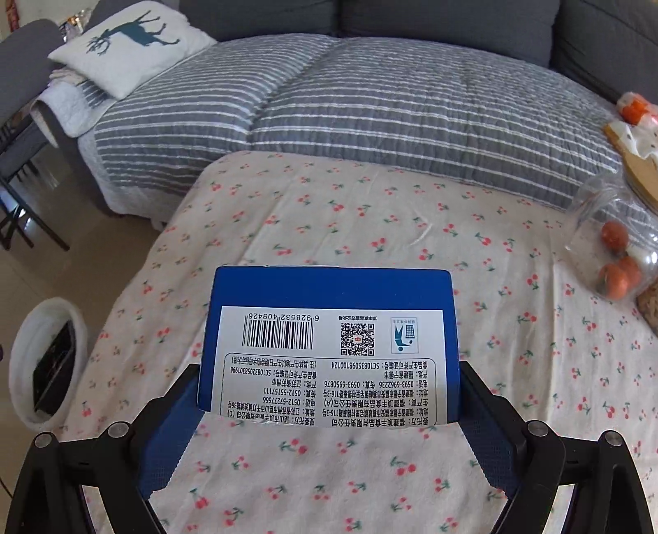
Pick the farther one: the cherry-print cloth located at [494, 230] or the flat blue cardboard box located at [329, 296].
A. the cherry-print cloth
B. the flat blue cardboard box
A.

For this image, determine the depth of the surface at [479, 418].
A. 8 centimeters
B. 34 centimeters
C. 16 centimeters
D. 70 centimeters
A.

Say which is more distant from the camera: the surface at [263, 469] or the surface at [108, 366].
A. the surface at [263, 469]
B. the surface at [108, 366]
B.

